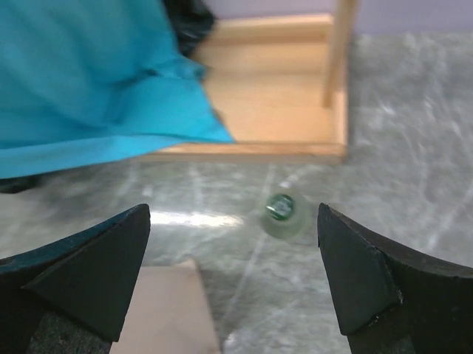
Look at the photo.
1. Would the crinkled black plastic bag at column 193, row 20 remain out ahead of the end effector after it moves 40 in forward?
No.
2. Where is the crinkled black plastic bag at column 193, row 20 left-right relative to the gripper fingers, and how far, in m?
Left: 0.081 m.
